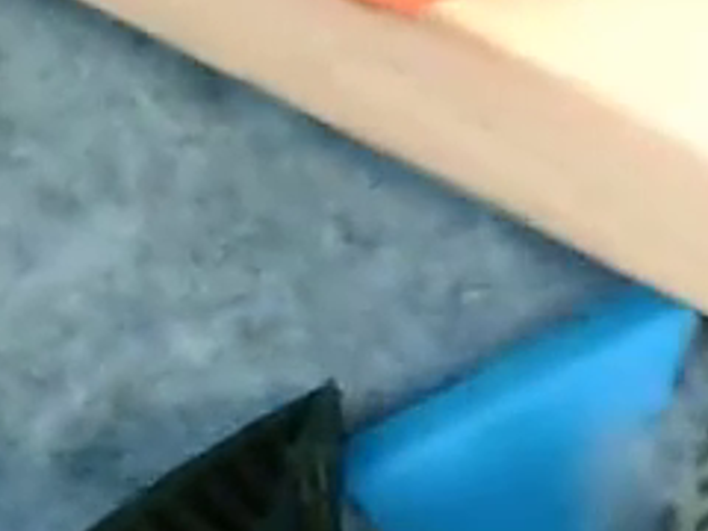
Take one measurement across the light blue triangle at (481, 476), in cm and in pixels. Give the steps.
Physical size ≈ 2.1 cm
Edge pixels: (362, 433), (598, 518)
Size in pixels = √((598 − 362)² + (518 − 433)²) = 251 px
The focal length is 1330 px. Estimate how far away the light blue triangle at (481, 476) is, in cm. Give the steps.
Depth = focal length × physical size / size in pixels = 1330 × 2.1 / 251 = 11.1 cm
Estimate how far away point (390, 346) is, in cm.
11.6
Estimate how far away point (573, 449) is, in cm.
11.1
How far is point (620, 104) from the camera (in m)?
0.103
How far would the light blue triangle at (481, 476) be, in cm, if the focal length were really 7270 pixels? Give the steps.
Depth = focal length × physical size / size in pixels = 7270 × 2.1 / 251 = 60.8 cm
